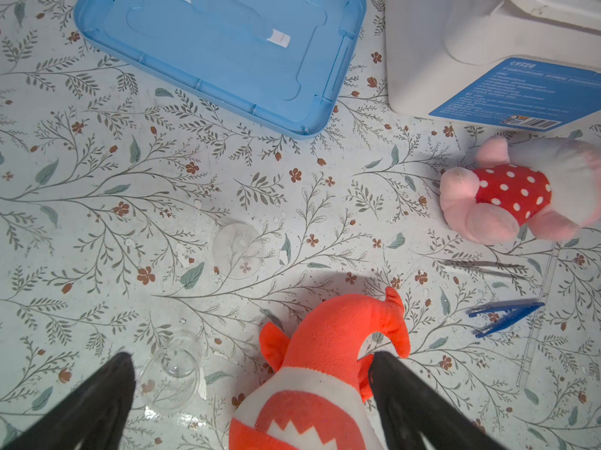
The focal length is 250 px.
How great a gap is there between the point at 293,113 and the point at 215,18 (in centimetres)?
15.9

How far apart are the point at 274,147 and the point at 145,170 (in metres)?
0.158

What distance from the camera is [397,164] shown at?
369mm

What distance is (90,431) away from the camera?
0.199 feet

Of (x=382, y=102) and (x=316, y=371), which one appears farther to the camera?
(x=382, y=102)

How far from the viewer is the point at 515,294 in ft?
1.266

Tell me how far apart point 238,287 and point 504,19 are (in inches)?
12.75

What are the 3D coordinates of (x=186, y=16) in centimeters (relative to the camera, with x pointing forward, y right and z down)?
(30.9, -15.0, -25.7)

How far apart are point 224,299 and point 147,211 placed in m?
0.128

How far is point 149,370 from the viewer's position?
24.0 centimetres

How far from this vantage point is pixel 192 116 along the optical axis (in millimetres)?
296

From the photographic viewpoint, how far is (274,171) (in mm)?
315

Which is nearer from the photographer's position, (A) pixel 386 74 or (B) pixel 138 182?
(B) pixel 138 182

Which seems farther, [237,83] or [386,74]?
[386,74]

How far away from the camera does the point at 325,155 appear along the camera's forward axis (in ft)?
1.115

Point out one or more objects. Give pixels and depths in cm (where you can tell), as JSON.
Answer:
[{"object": "glassware", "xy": [170, 374], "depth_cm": 24.6}, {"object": "clear disc", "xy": [239, 249]}]

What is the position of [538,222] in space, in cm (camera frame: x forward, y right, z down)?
(33.4, 25.8, -0.3)

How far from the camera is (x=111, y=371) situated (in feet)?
0.229
